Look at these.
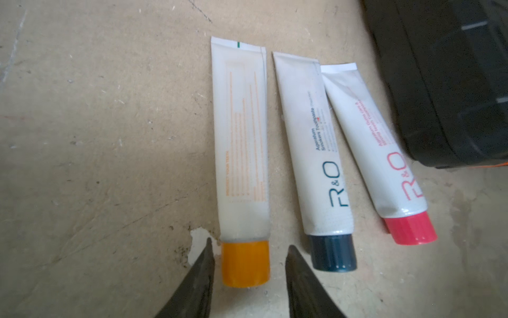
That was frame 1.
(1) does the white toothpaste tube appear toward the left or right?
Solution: right
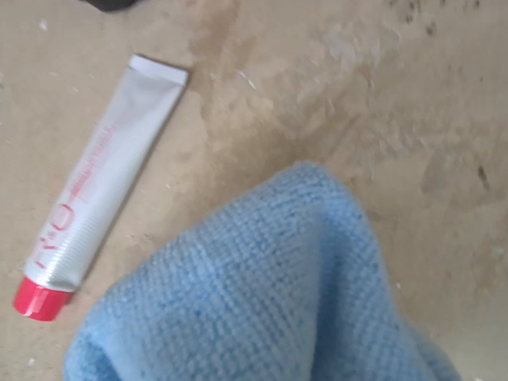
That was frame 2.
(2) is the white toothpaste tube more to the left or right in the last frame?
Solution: left
